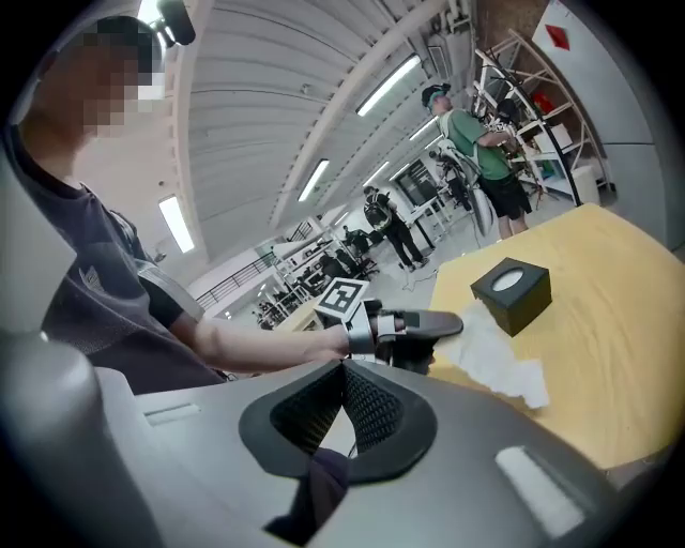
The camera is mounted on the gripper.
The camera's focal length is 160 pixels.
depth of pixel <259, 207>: 304 cm
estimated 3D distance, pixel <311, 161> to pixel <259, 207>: 143 cm
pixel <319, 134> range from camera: 202 cm
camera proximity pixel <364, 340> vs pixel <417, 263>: pixel <364, 340>
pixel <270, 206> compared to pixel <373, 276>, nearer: pixel <270, 206>
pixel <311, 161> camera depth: 274 cm
